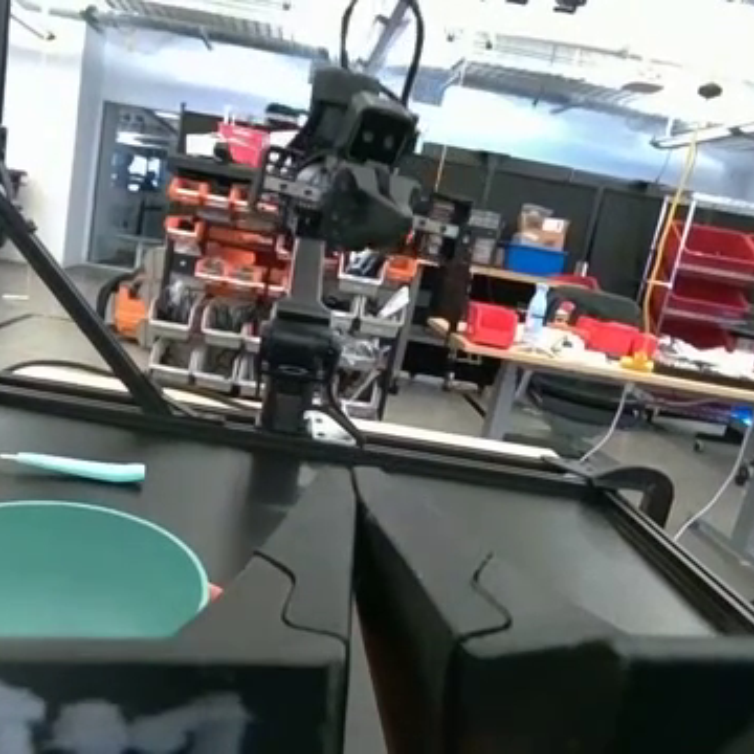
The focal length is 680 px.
Q1. If you faced the camera, which of your ears, left or right, would be farther from the bowl located at column 30, row 568?
A1. left

Q2. If the image were mirrored left to right before planning, on which side, left or right, would the bowl located at column 30, row 568 appear?
A2. right

